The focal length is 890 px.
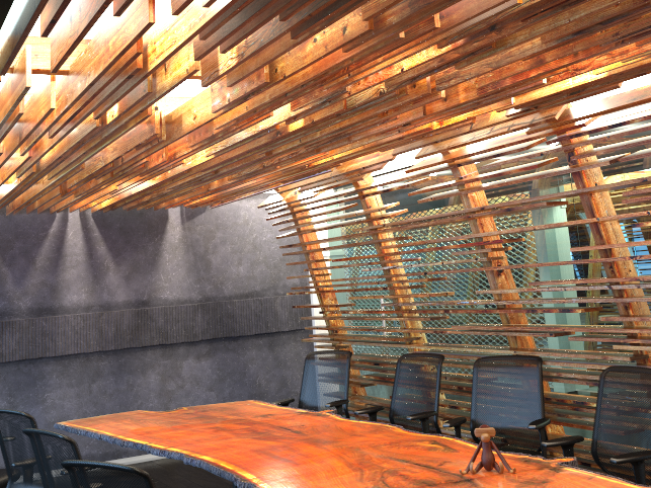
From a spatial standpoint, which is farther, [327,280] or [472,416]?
[327,280]

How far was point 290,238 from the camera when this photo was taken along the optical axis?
12068mm

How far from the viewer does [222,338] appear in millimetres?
11574

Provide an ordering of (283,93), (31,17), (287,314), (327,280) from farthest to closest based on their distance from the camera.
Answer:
(287,314), (327,280), (283,93), (31,17)

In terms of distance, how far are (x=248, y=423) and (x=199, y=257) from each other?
419 cm

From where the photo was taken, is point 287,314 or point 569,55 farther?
point 287,314

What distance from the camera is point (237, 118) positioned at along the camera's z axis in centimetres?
541

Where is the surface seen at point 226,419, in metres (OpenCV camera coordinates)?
(-0.84, 1.46, 7.96)

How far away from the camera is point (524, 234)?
8.51 meters

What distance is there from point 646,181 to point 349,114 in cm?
188

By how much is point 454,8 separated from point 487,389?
410cm

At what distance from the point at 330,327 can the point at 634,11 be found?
6.84 metres

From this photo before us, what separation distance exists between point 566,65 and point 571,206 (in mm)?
3524

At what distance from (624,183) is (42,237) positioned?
7.26 meters

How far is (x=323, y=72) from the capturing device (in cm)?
432

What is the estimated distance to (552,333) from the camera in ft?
22.2

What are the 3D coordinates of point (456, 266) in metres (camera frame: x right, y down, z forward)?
(1.38, 0.23, 9.57)

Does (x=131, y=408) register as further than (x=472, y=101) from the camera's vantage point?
Yes

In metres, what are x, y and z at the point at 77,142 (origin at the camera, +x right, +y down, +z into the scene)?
(-1.61, -0.66, 5.79)

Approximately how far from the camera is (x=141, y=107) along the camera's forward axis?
4942 millimetres

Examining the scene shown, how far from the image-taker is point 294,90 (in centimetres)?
475

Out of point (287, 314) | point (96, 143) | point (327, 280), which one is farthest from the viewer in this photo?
point (287, 314)

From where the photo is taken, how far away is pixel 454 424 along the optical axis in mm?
6849
